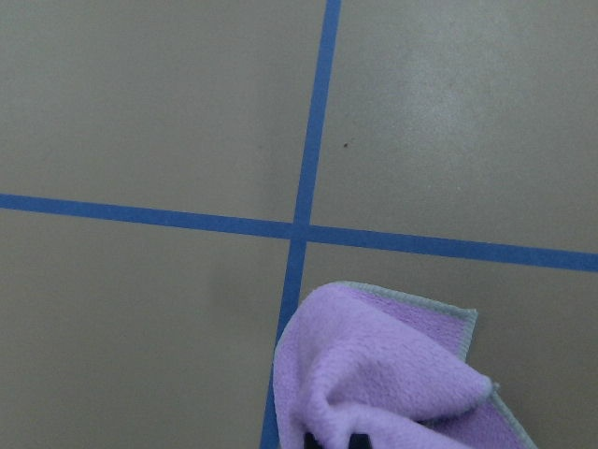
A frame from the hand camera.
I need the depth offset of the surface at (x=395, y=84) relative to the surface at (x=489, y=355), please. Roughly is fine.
My estimate is 40 millimeters.
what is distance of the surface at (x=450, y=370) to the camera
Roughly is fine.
Depth: 207 millimeters.
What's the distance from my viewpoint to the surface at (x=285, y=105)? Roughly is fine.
Close to 278 millimeters.
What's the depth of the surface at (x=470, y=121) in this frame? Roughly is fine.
I'd estimate 258 millimeters.
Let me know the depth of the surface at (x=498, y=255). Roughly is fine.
Roughly 239 millimeters.
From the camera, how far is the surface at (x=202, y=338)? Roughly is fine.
254 millimeters.
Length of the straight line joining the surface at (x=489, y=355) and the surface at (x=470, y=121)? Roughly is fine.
They're about 134 millimeters apart.
